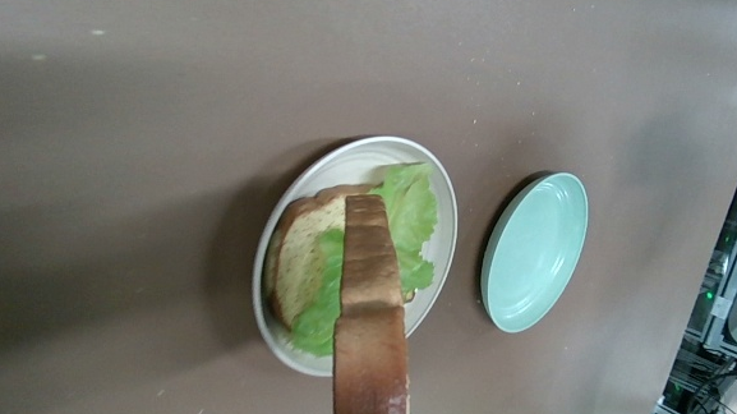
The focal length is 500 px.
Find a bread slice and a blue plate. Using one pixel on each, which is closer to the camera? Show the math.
Bread slice: at (294, 260), depth ≈ 34.9 cm
Blue plate: at (538, 234), depth ≈ 61.4 cm
Compare the depths: 34.9 < 61.4
Closer: bread slice
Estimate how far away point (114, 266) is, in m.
0.289
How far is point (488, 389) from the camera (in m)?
0.683
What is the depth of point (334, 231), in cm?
36.0
